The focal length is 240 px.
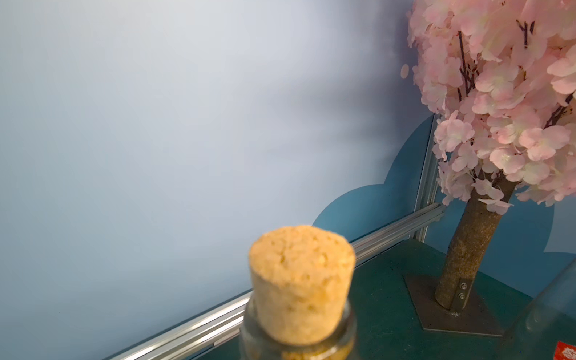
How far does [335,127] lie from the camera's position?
0.442 metres

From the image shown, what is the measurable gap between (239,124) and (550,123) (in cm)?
38.2

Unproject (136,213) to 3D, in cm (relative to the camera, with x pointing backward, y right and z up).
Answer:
(-30.6, -18.6, -4.0)

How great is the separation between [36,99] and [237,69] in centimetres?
19.7

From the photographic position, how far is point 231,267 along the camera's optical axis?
402 mm

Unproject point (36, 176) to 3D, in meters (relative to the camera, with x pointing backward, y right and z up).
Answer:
(-0.250, -0.245, 0.003)

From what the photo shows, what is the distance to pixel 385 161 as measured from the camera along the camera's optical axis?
54.8 cm

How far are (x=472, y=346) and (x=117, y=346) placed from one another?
565 millimetres

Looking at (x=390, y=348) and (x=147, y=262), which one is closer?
(x=147, y=262)

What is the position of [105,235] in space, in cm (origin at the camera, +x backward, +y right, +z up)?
(-29.4, -21.7, -6.3)

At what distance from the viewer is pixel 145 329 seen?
35.0 cm

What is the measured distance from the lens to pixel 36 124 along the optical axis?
0.795 feet

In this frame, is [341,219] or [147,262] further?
[341,219]

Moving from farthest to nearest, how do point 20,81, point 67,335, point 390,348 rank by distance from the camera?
point 390,348, point 67,335, point 20,81

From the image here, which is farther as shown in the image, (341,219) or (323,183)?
(341,219)

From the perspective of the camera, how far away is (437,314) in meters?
0.439

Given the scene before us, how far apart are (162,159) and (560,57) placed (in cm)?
44.3

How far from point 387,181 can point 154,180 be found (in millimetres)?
484

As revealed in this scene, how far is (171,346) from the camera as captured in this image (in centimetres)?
32.9

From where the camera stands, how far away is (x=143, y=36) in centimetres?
26.9

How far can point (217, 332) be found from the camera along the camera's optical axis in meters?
0.360

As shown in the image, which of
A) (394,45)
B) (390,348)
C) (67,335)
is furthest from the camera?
(394,45)

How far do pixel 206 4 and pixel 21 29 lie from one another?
16.1 cm
